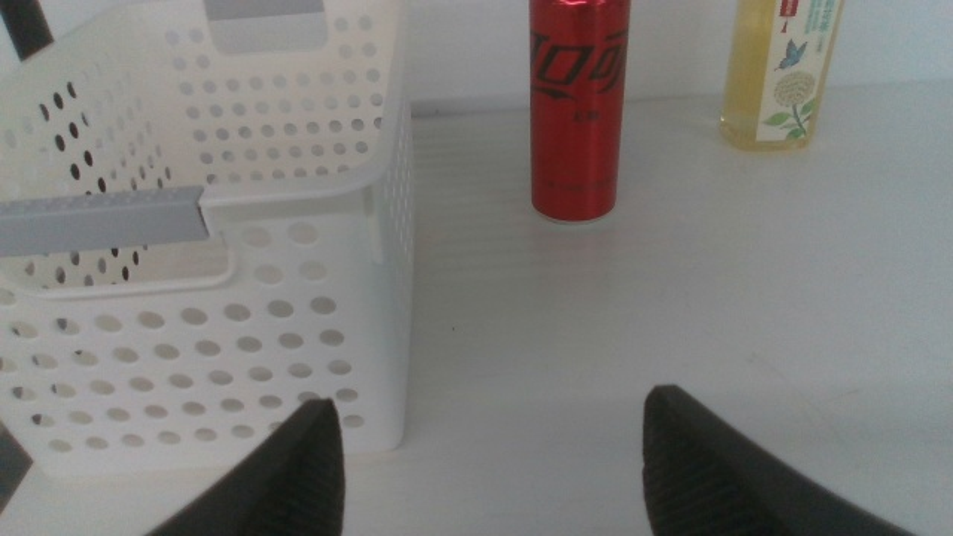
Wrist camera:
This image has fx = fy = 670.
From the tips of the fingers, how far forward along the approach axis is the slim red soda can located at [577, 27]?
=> 10.9 inches
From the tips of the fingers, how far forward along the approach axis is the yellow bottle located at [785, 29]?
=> 14.6 inches
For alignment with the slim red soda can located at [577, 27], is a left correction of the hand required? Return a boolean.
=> false
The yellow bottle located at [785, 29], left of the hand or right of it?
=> right
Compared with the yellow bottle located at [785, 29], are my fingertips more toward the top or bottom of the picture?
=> bottom
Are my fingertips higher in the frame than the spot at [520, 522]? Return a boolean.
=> true
